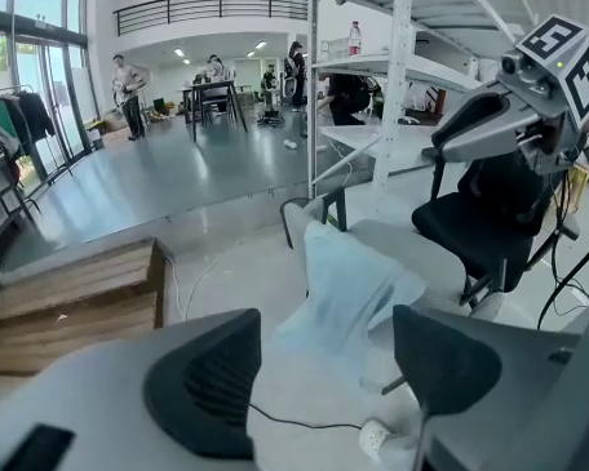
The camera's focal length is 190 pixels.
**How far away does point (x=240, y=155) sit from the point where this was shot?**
approx. 176.3 cm

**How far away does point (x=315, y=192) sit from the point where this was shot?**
approx. 125.7 cm

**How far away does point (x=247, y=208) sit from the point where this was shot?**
approx. 124.2 cm

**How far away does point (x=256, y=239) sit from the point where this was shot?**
approx. 131.9 cm

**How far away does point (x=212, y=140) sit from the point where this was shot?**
approx. 231.7 cm

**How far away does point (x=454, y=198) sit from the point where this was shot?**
approx. 78.6 cm

